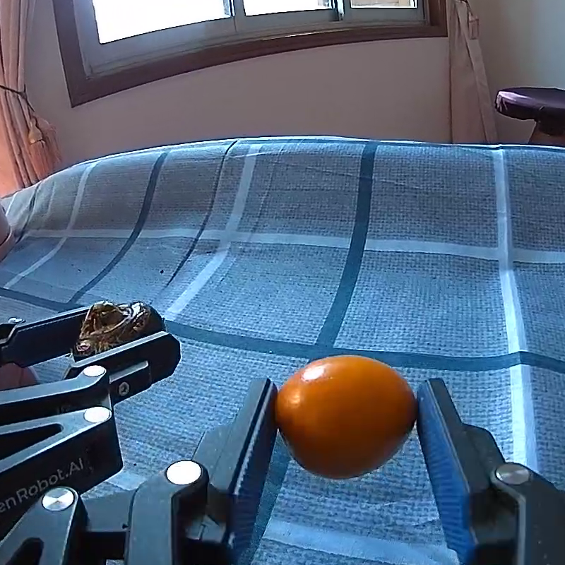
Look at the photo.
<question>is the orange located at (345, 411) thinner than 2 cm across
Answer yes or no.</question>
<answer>no</answer>
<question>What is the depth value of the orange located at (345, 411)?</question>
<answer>about 10.4 cm</answer>
